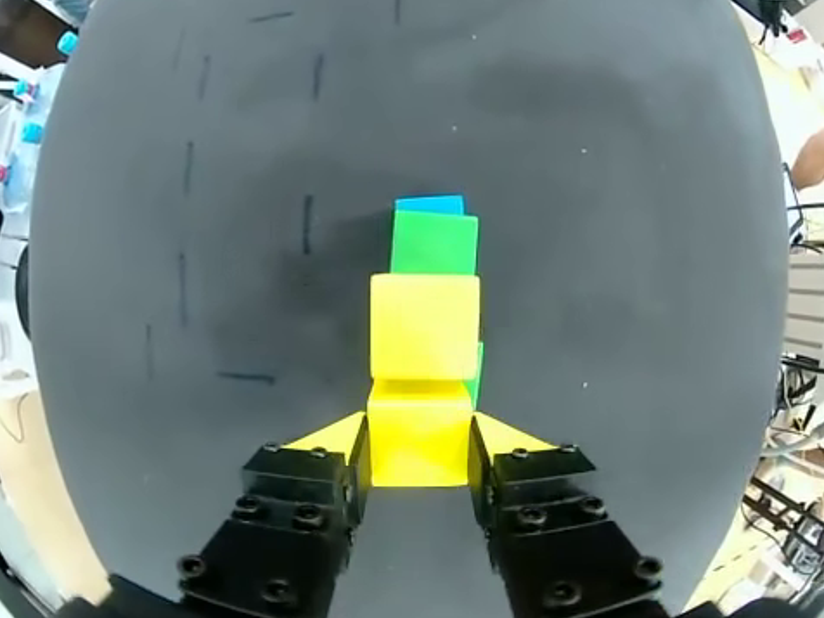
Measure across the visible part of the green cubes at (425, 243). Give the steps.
Physical size: about 3.0 cm
Edge pixels: (394, 241), (476, 247)
Apparent size = sqrt((476 - 394)^2 + (247 - 241)^2) = 82 px
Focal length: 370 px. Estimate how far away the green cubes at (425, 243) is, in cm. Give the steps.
Depth = focal length * physical size / apparent size = 370 * 3.0 / 82 = 13.5 cm
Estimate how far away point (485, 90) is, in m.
0.187
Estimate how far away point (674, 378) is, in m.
0.192
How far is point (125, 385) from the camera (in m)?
0.189
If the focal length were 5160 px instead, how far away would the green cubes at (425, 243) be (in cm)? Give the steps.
Depth = focal length * physical size / apparent size = 5160 * 3.0 / 82 = 188.8 cm
